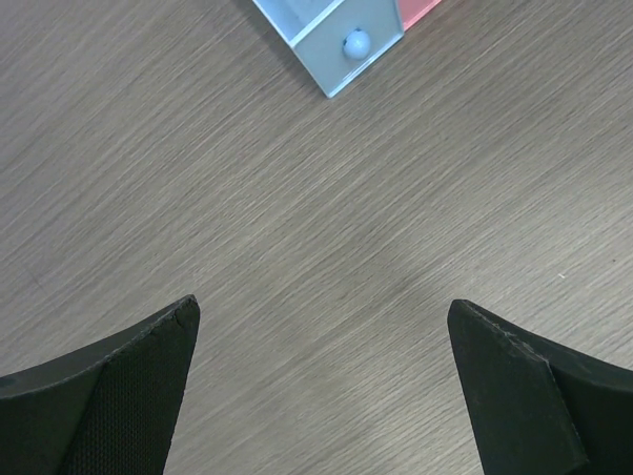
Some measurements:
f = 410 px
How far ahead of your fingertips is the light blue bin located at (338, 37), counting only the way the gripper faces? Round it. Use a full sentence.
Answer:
Looking down the gripper's axis, the fingertips are behind the light blue bin located at (338, 37) by 20 cm.
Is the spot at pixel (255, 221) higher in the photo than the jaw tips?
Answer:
Yes.
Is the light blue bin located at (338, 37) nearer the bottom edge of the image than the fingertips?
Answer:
No.
